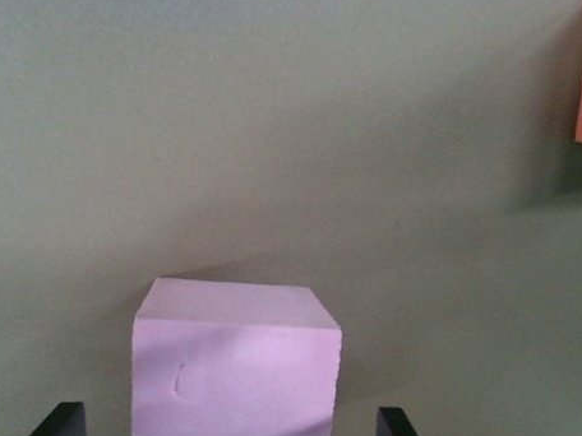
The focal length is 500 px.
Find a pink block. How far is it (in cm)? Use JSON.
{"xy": [235, 365], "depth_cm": 14.2}
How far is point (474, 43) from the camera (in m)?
0.189
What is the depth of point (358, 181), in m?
0.198
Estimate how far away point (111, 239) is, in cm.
18.9
